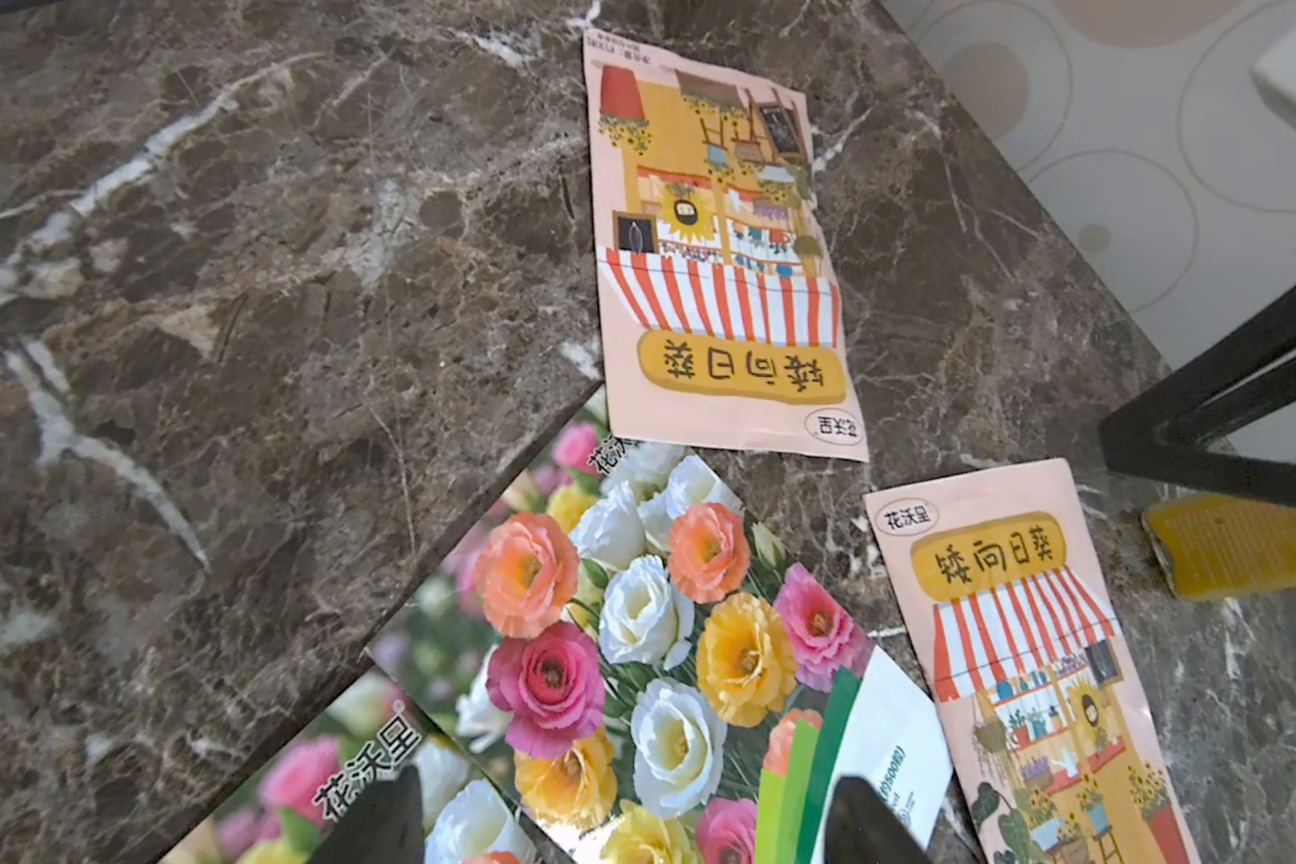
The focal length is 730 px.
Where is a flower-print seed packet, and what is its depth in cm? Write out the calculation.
Location: (620, 643)
Opposite edges: (557, 841), (819, 583)
Apparent span = sqrt((819 - 557)^2 + (841 - 583)^2) = 368 px
True span: about 11.7 cm
Distance = focal length * true span / apparent span = 730 * 11.7 / 368 = 23.2 cm
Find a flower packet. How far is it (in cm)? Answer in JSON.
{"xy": [987, 544], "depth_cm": 29.1}
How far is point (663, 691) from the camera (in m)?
0.217
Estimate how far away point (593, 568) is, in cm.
22.0
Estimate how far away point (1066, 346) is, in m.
0.368
